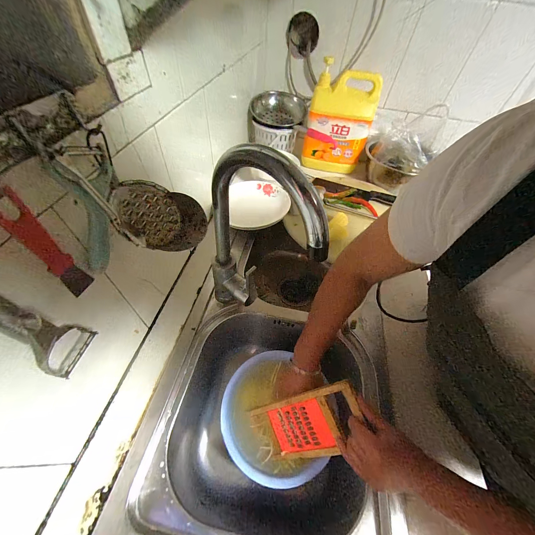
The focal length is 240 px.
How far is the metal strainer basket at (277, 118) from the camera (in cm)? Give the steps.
Edges: (280, 90), (280, 150)
Actual size ≈ 20.3 cm
Apparent size = 150 - 90 = 60 px
Distance from the camera = focal length × actual size / apparent size = 240 × 20.3 / 60 = 81.2 cm
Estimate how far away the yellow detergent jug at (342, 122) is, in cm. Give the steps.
Edges: (355, 70), (322, 171)
Actual size ≈ 32.3 cm
Apparent size = √((355 - 322)² + (171 - 70)²) = 106 px
Distance from the camera = focal length × actual size / apparent size = 240 × 32.3 / 106 = 73.1 cm
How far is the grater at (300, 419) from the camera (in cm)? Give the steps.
Edges: (254, 425), (354, 391)
Actual size ≈ 17.9 cm
Apparent size = √((354 - 254)² + (425 - 391)²) = 106 px
Distance from the camera = focal length × actual size / apparent size = 240 × 17.9 / 106 = 40.5 cm
